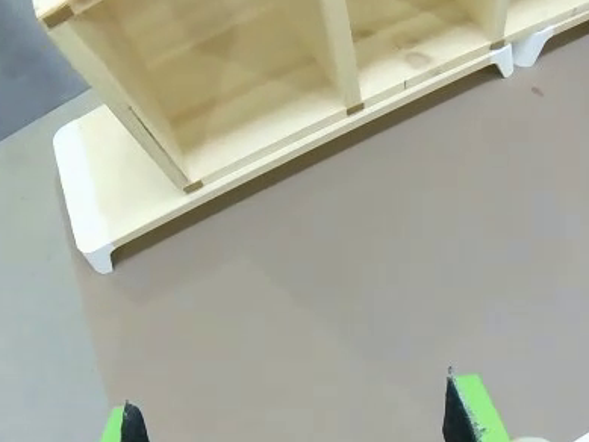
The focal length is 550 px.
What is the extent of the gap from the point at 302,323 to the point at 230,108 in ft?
0.811

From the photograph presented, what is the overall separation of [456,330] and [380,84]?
0.269 meters

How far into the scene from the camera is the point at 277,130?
57.6 centimetres

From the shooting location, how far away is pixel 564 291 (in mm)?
522

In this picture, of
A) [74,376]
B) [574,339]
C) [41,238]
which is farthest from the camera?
[41,238]

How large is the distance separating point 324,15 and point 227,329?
1.089ft

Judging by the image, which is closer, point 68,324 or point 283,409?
point 283,409

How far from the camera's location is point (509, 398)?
0.493 meters

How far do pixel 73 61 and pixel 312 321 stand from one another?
0.344 m

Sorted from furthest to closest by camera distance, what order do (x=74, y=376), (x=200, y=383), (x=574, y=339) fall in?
(x=74, y=376) > (x=200, y=383) > (x=574, y=339)

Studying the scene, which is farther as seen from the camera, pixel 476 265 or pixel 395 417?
pixel 476 265

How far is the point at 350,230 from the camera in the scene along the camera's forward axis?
0.593 m

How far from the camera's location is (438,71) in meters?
0.576

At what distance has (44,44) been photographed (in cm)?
202.6

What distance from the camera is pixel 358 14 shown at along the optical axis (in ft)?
2.029

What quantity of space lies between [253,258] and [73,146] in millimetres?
267

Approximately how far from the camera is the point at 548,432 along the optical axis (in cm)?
47.0

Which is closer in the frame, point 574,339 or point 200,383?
point 574,339

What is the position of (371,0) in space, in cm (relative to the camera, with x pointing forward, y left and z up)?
(62.4, -9.7, 26.5)

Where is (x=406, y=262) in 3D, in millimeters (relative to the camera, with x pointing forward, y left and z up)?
(568, -118, -43)

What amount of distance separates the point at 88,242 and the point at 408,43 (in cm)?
42.3

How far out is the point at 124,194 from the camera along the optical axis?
598mm

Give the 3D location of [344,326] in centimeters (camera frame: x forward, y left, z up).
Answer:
(55.4, -5.2, -10.7)
